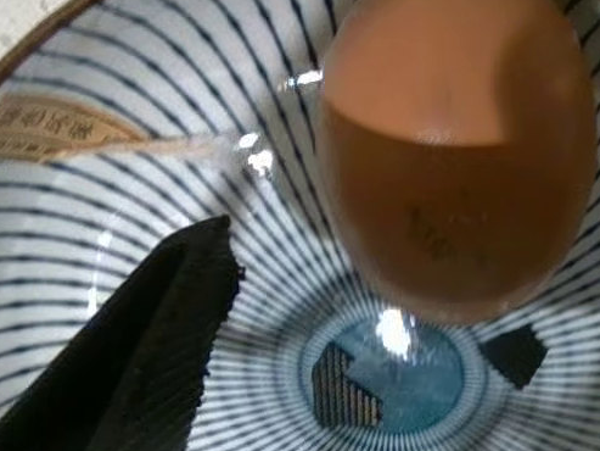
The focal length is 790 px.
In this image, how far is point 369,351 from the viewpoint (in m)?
0.17

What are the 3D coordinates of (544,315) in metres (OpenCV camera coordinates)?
(0.052, 0.019, 0.160)

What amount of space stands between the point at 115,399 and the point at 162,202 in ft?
0.25

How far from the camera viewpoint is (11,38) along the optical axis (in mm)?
162

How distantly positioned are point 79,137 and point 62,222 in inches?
0.78

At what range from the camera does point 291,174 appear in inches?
6.17

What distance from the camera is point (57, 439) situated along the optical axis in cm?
8.8

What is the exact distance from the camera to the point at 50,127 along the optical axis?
145mm

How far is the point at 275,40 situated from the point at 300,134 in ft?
0.06

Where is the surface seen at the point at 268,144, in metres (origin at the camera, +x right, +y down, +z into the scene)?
(-0.005, -0.015, 0.155)

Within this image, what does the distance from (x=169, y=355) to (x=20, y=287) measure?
0.07 meters

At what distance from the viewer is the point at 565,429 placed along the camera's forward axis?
168 millimetres

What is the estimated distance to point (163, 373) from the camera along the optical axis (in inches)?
3.90

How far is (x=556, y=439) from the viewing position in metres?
0.17

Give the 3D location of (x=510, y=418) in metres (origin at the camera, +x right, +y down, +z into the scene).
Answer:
(0.048, 0.044, 0.171)

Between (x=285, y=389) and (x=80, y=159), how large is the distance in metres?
0.07

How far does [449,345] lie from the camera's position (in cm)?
16.5
